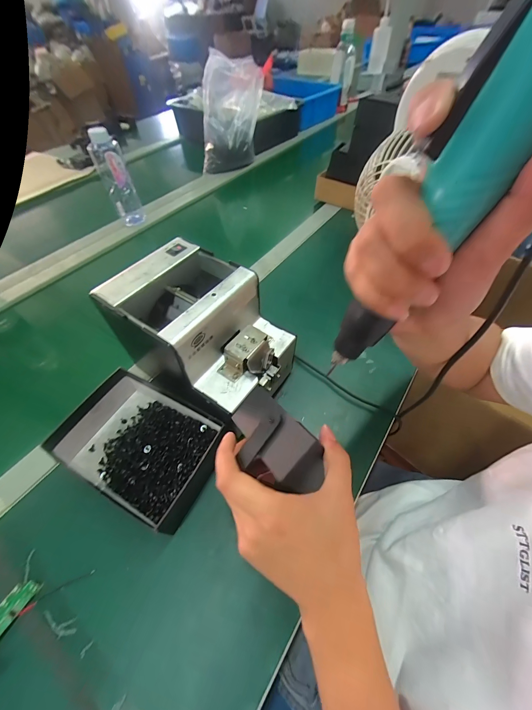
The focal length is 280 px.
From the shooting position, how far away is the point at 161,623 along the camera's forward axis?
0.797 ft

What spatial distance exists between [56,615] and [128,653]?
0.073 meters

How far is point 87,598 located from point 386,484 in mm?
406

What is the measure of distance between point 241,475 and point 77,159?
3.732 feet

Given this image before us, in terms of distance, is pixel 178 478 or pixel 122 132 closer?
pixel 178 478

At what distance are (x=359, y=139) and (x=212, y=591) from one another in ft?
2.532

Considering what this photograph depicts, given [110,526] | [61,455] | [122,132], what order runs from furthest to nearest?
[122,132] > [61,455] > [110,526]

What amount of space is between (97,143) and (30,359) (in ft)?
1.498

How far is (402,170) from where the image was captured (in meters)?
0.409

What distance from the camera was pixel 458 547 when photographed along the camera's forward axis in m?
0.272

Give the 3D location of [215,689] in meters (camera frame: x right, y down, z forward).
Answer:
(-0.040, 0.265, 0.221)

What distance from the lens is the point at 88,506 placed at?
29.2 centimetres

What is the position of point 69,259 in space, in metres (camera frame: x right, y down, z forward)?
(-0.400, -0.193, 0.565)

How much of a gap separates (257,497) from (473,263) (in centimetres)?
19.2

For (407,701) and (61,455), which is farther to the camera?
(61,455)

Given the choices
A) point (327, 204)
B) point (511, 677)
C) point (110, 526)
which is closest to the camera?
point (511, 677)

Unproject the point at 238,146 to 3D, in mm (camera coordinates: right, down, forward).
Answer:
(-77, -585, 783)

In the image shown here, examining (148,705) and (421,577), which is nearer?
(148,705)

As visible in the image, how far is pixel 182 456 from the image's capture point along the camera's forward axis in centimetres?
31.0

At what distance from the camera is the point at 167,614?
24.6 centimetres

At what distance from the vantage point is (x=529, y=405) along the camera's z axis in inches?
11.22

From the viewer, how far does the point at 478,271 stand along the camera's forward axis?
146mm

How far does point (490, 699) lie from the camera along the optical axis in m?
0.193
